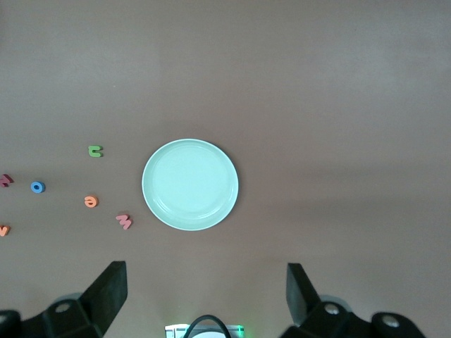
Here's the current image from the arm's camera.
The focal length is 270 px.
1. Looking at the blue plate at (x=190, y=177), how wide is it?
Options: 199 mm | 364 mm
199 mm
